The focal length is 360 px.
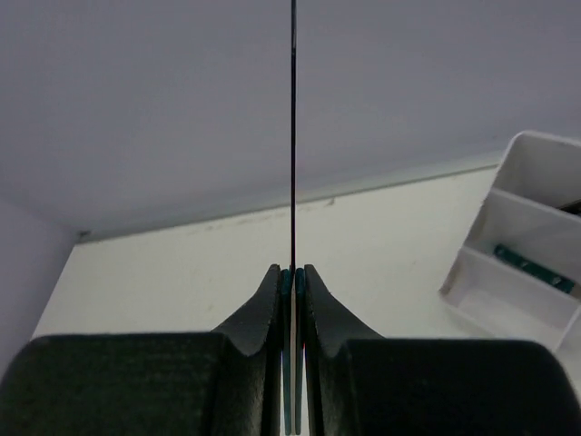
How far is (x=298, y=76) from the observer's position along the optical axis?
397 millimetres

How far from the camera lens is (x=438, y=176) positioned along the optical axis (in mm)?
465

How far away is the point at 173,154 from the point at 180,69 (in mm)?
163

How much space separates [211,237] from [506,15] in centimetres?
49.5

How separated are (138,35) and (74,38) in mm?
75

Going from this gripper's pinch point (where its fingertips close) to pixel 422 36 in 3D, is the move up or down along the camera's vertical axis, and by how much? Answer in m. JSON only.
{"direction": "up", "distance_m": 0.198}

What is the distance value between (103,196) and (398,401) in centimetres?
75.1

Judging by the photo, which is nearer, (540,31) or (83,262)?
(540,31)

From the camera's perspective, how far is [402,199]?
1.547 feet

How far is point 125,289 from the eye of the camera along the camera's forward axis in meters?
0.654

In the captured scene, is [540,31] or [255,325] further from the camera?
[540,31]

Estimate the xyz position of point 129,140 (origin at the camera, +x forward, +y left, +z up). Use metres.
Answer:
(0.523, 0.248, 0.123)

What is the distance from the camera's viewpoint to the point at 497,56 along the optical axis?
0.351 metres

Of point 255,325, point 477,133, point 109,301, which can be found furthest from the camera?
point 109,301

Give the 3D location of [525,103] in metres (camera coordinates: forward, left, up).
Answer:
(0.393, -0.253, 0.134)

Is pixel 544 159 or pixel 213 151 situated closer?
pixel 544 159

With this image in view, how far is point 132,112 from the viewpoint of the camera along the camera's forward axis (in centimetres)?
47.1

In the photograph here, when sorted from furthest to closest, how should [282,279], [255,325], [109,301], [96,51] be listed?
1. [109,301]
2. [96,51]
3. [282,279]
4. [255,325]

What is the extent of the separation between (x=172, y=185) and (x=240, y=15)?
0.345 metres

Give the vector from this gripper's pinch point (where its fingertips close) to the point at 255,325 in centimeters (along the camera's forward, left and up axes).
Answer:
(-6.5, 0.9, -0.6)

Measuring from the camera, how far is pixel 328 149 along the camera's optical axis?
496 millimetres

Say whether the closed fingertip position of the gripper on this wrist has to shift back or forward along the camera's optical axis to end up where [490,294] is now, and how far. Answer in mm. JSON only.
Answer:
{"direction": "forward", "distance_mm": 203}

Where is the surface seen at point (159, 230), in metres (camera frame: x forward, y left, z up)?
(0.697, 0.271, -0.013)

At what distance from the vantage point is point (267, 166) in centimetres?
54.3

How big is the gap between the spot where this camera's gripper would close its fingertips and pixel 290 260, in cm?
36.1

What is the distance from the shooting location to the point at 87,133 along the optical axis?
1.704 ft

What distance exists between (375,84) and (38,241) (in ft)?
2.652
